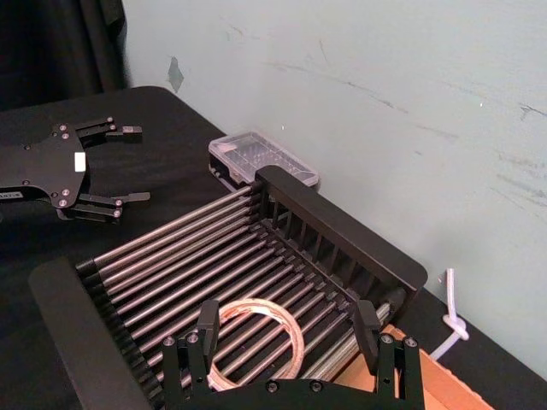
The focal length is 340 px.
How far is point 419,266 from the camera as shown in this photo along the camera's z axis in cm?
29.6

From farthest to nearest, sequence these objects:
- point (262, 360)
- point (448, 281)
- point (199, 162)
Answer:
point (199, 162), point (448, 281), point (262, 360)

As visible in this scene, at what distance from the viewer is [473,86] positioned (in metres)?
0.281

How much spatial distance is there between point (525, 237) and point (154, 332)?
0.348 m

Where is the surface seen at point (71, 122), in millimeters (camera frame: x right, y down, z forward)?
(-384, -165, 627)

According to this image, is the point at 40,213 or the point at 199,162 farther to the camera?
the point at 199,162

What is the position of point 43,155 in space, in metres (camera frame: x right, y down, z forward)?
(-0.203, -0.048, 0.291)

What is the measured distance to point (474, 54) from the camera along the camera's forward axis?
0.890 feet

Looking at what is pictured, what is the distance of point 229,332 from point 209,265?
88 millimetres

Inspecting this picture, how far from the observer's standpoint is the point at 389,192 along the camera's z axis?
390mm

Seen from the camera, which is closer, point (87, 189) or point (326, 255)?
point (87, 189)

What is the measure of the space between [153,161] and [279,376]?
0.401 metres

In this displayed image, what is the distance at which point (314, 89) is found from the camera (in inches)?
16.68

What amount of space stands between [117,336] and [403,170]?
0.327 meters

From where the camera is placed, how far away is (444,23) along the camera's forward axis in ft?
0.920

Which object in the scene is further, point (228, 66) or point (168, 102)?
point (168, 102)

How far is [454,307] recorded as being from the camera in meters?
0.355

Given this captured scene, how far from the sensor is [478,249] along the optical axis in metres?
0.330

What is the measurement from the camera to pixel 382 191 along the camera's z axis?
0.398 meters

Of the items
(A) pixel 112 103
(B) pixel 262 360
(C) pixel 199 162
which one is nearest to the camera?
(B) pixel 262 360

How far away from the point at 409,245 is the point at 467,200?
0.307 ft

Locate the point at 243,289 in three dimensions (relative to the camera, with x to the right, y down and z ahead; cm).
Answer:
(-3.5, 8.6, 36.3)

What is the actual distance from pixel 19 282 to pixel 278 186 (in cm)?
29.7
